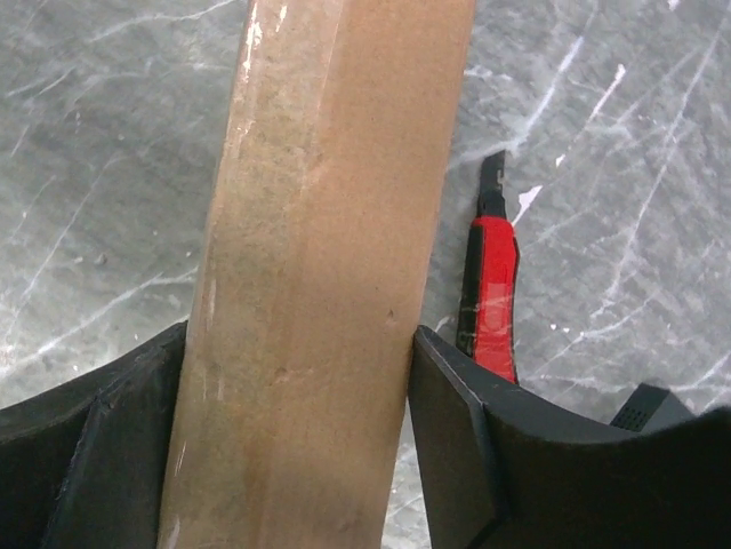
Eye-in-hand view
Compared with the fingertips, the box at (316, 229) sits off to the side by 0.5 centimeters right.
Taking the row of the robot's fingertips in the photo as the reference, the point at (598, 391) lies below it.
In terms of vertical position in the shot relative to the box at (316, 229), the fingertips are further down.
